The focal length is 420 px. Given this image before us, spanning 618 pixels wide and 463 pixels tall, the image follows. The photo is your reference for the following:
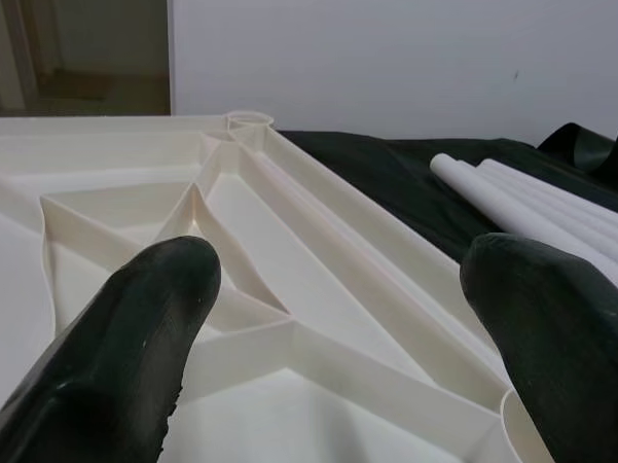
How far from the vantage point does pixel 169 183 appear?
28.4 cm

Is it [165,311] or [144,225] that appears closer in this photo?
[165,311]

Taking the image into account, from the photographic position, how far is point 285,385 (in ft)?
0.56

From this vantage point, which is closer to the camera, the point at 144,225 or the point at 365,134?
the point at 144,225

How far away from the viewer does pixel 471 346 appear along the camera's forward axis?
20.0 centimetres

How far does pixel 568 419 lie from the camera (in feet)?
0.22

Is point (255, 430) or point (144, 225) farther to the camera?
point (144, 225)

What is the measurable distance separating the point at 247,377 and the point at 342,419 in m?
0.04

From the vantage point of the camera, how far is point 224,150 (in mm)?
368

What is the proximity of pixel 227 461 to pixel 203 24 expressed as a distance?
1.364 ft

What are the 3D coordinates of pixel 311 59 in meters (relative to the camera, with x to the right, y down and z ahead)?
(0.003, -0.197, 0.477)

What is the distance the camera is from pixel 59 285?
0.20 metres

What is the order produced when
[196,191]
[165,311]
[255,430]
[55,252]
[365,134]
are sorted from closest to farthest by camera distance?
[165,311], [255,430], [55,252], [196,191], [365,134]

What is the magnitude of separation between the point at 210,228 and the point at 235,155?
123 millimetres

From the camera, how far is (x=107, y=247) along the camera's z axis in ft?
0.73

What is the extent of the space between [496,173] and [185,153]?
1.090 ft

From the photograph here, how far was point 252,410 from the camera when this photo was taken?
16.0 centimetres

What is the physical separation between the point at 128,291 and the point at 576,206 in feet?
1.44

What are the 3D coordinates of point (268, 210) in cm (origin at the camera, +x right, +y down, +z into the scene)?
(-3.0, -1.6, 31.9)

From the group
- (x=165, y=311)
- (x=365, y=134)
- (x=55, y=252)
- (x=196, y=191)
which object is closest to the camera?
(x=165, y=311)

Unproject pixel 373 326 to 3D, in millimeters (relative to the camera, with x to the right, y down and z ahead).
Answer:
(34, 50, 218)

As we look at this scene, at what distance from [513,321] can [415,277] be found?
171mm

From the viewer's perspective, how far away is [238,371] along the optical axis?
0.17m
